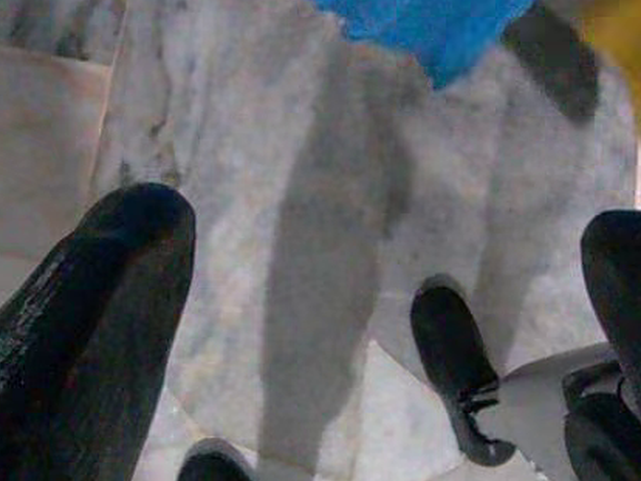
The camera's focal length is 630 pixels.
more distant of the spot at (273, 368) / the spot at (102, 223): The spot at (273, 368).
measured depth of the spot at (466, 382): 63.2cm.
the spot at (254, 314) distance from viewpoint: 64.6cm.
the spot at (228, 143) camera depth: 65.2cm.
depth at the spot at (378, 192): 66.6cm.
